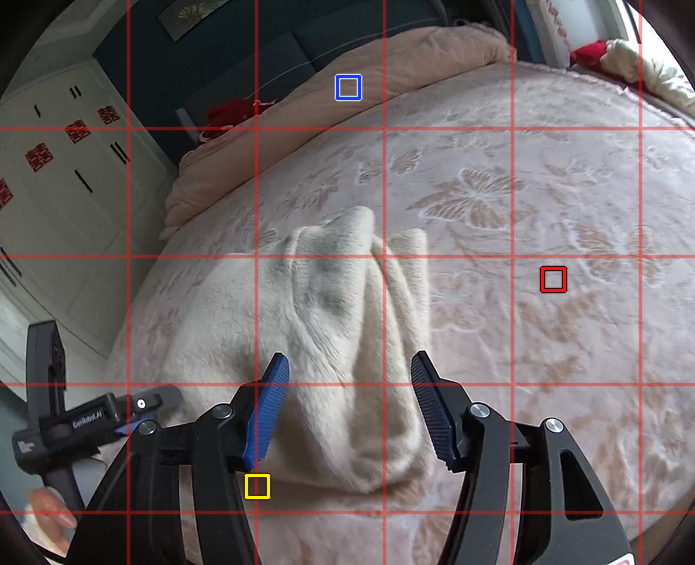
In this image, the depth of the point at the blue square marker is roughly 76.1 cm.
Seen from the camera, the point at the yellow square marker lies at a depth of 16.8 cm.
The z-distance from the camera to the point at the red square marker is 16.9 cm.
